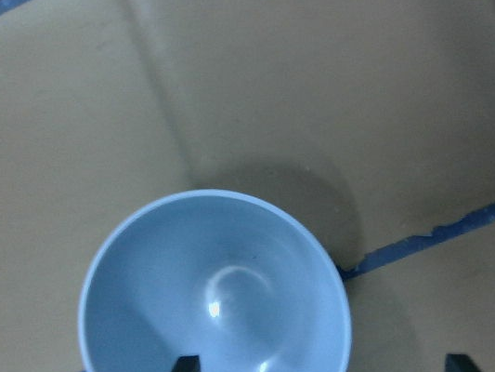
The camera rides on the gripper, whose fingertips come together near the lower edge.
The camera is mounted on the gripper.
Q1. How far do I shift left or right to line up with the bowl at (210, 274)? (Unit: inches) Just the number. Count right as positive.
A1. -2.4

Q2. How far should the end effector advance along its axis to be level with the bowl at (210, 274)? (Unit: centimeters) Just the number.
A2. 9.3

